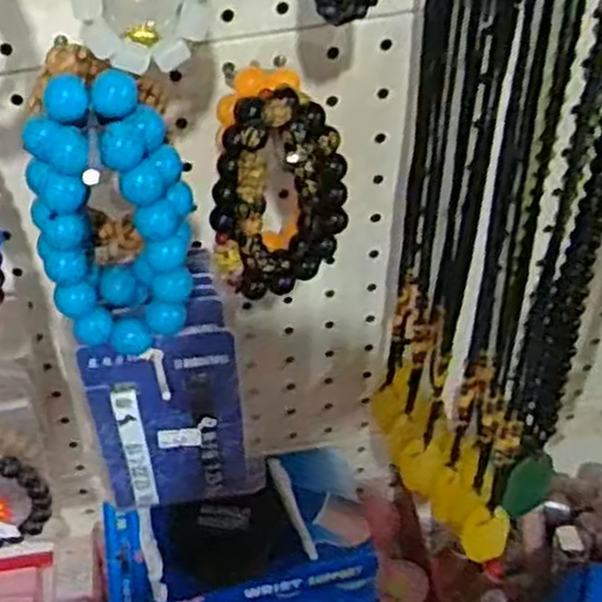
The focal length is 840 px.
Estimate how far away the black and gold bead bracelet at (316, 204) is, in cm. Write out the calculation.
Edge pixels: (282, 86), (281, 295)
Physical size ~ 8.3 cm
Size in the image = sqrt((282 - 281)**2 + (295 - 86)**2) = 209 px
Depth = focal length * physical size / size in the image = 840 * 8.3 / 209 = 33.4 cm
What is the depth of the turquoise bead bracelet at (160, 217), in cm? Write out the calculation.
Edge pixels: (100, 71), (142, 354)
Physical size ~ 11.1 cm
Size in the image = sqrt((142 - 100)**2 + (354 - 71)**2) = 286 px
Depth = focal length * physical size / size in the image = 840 * 11.1 / 286 = 32.6 cm
